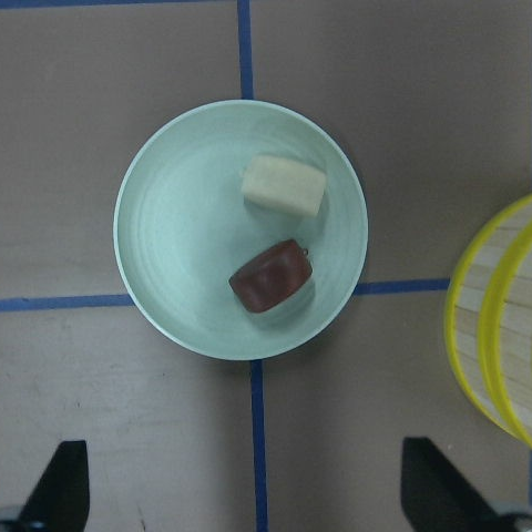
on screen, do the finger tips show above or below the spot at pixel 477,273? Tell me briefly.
In the photo, the finger tips are below the spot at pixel 477,273.
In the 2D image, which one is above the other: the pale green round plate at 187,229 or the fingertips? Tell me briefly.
The pale green round plate at 187,229 appears above the fingertips in the 2D image.
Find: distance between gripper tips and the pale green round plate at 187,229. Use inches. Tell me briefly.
The pale green round plate at 187,229 sits 10.9 in from the gripper's fingertips.
